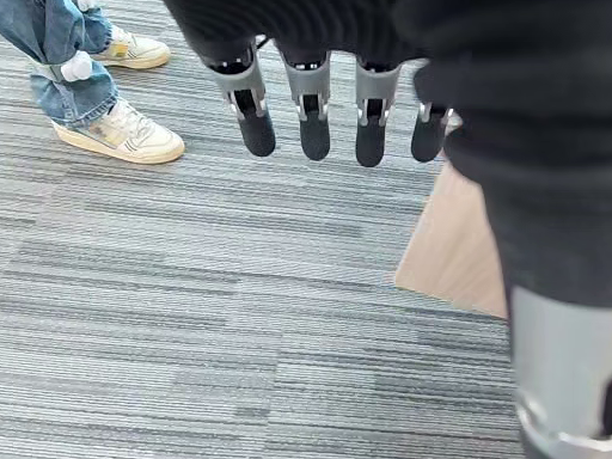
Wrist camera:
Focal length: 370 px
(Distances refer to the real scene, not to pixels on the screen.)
Prompt: How far does the spot at (408, 403) sit from the spot at (355, 13)?
Response: 495 mm

Prompt: Find which of the spot at (80, 51) and the spot at (408, 403) lies farther from the camera.
Response: the spot at (80, 51)

Prompt: distance between the spot at (167, 158) and the spot at (37, 2)?
Response: 280 mm

Prompt: How long would a straight line from the spot at (191, 101) to the spot at (32, 277) be?
Response: 461 mm

Prompt: Which is nearer in depth, the spot at (355, 13) or the spot at (167, 158)?
Response: the spot at (355, 13)

